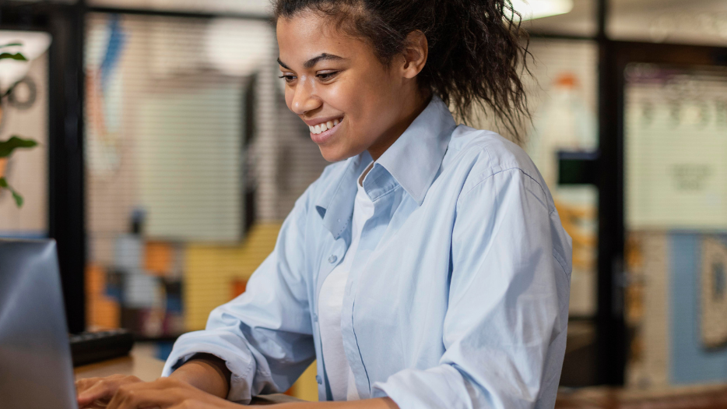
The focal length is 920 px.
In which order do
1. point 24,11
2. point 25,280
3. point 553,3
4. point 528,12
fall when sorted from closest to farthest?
point 25,280, point 528,12, point 24,11, point 553,3

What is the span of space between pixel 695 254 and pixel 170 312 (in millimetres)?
2585

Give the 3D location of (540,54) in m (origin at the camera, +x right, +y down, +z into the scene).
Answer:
(0.82, -0.70, 4.32)

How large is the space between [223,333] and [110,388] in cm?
27

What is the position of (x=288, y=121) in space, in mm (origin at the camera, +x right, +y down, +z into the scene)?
(-323, -354, 3955)

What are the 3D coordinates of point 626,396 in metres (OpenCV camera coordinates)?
(0.61, 0.45, 2.19)

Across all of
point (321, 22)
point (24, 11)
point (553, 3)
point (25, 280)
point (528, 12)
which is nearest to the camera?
point (25, 280)

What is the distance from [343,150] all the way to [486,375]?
46cm

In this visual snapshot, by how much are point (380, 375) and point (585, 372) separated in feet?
11.3

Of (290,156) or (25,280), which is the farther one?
(290,156)

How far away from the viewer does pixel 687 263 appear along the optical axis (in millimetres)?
4656

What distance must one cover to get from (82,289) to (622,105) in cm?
263

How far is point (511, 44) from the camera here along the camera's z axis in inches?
57.7

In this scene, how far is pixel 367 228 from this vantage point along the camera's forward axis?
4.49 ft

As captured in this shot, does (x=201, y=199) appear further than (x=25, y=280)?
Yes

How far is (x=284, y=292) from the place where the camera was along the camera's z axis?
59.2 inches

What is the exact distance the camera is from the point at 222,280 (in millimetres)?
3912

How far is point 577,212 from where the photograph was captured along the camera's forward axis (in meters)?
4.47

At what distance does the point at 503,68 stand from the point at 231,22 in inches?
102

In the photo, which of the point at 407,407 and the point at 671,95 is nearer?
the point at 407,407

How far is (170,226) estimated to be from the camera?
12.5 ft

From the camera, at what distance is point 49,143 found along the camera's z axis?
3.65 m

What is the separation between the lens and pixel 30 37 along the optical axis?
11.8 feet
